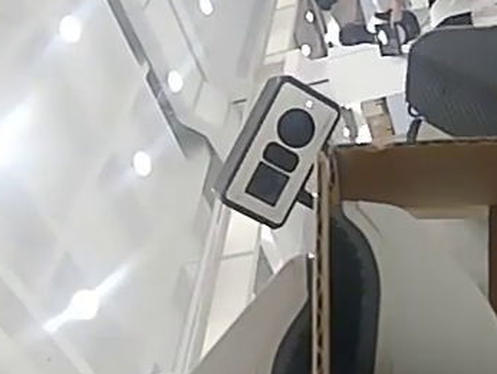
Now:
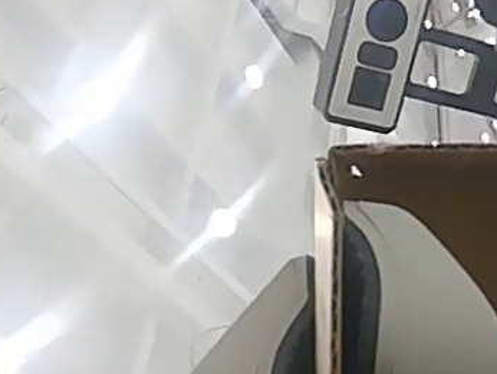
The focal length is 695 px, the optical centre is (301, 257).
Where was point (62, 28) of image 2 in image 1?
out of view
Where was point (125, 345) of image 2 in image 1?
out of view
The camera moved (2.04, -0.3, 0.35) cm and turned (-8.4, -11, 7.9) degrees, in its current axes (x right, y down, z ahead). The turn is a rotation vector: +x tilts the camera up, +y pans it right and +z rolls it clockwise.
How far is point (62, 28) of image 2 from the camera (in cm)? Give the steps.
Match in image 1: out of view, so can't triangulate
Depth by eye ≈ 479.3 cm
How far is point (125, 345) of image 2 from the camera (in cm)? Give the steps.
Match in image 1: out of view, so can't triangulate
Depth by eye ≈ 482.5 cm
